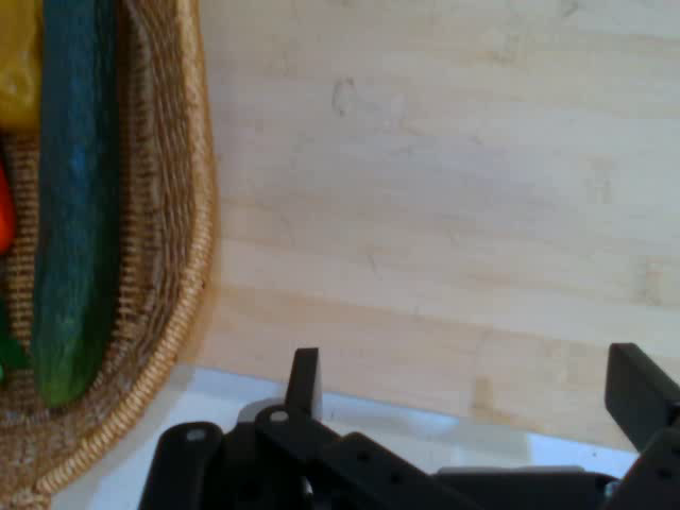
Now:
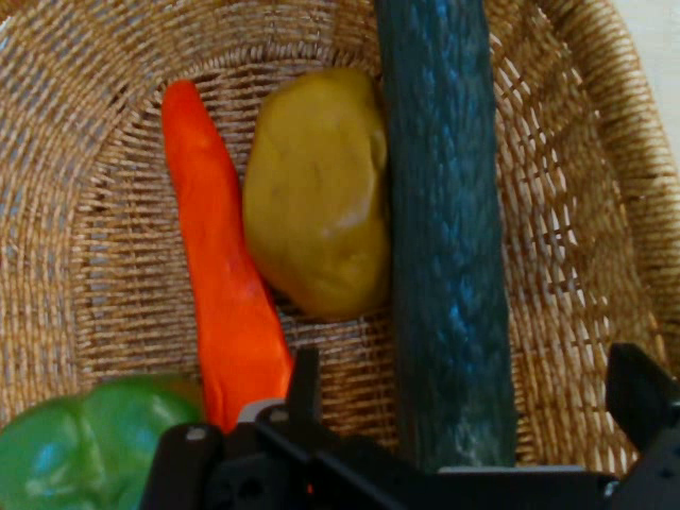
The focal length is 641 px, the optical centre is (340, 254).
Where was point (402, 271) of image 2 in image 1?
[41, 95]
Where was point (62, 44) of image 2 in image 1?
out of view
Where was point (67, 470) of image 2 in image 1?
out of view
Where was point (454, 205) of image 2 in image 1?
[63, 46]
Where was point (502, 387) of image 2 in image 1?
[89, 166]
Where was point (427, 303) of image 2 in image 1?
[46, 111]
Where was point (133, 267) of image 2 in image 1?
out of view
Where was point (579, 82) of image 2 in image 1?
out of view
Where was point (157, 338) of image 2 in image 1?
out of view
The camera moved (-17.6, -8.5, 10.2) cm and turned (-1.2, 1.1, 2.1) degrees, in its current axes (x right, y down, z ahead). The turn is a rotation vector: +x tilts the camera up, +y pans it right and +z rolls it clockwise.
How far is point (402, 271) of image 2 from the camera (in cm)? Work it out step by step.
In image 1: (41, 95)
Lens distortion: small
With the camera's turn undone = (41, 95) rotated by (1.2, -1.1, -2.1) degrees = (18, 91)
Parallax in x = 18 - 402 = -384 px
Pixels from centre = 18 - 340 = -322 px
Depth = (focal length * move right - pixels from centre * move ahead) / parallax = (641 * (-17.6) - (-322) * 10.2) / (-384) = (-11281.6 - (-3284.4)) / (-384) = -7997.2 / (-384) = 20.8 cm
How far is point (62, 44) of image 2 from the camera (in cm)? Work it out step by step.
In image 1: out of view, so can't triangulate
Depth by eye ≈ 26.3 cm
